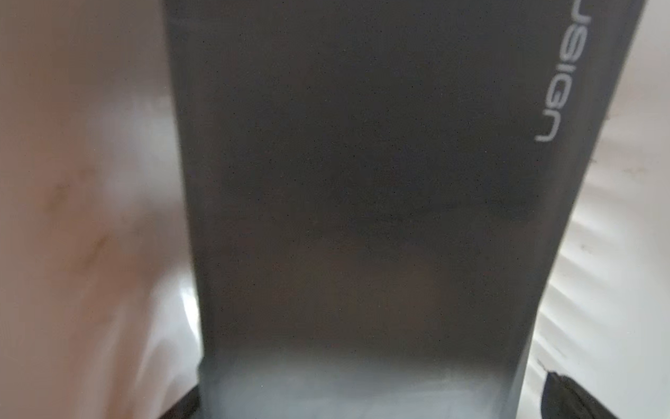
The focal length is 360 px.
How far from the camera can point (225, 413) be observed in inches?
3.43

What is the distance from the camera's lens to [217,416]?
88mm

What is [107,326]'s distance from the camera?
4.62 inches

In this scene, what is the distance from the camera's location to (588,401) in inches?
2.93

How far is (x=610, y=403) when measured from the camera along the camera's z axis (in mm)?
206
